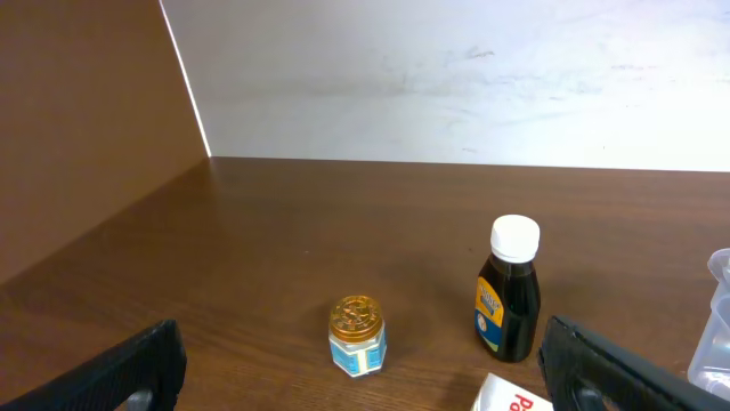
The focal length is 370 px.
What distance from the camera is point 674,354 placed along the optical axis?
0.907 feet

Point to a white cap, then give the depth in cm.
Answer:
(516, 239), 24.3 cm

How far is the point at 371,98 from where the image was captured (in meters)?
0.613

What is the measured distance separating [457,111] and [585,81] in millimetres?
178

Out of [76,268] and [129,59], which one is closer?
[76,268]

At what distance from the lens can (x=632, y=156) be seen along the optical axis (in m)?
0.539

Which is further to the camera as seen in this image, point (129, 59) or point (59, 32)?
point (129, 59)

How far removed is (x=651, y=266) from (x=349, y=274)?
0.991ft

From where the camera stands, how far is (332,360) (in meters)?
0.300

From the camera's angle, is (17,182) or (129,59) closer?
(17,182)

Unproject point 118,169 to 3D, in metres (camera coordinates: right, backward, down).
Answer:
(-0.392, -0.580, -0.058)

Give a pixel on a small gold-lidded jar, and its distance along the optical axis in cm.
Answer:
(356,335), 26.0 cm

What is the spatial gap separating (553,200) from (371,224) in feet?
0.801

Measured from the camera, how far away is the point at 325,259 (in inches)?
16.48

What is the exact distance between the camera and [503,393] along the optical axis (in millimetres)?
233

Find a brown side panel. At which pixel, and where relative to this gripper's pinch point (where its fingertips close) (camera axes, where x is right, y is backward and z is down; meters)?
(80, 127), offset (-0.408, -0.429, -0.147)

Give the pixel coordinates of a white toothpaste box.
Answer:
[513, 395]

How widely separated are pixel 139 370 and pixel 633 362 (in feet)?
0.320

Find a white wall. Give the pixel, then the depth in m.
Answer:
(456, 80), 0.560 m

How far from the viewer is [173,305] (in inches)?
14.68

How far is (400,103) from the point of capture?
60.1 cm

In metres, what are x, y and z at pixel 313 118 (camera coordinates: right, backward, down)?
(-0.095, -0.662, -0.158)
